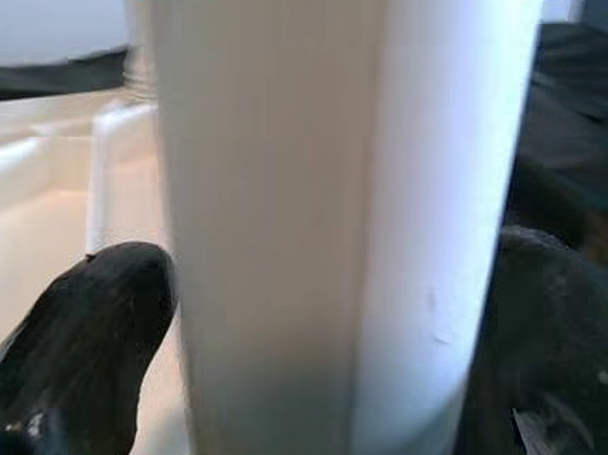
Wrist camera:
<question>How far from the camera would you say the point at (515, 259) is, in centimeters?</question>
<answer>7.2 centimeters</answer>
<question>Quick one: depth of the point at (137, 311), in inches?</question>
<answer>2.9 inches</answer>
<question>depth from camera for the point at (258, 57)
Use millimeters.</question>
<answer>54 millimeters</answer>
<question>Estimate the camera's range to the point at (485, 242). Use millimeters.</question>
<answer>68 millimeters</answer>
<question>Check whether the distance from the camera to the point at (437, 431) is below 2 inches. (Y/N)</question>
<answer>N</answer>
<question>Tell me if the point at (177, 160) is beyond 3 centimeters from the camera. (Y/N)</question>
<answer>Y</answer>
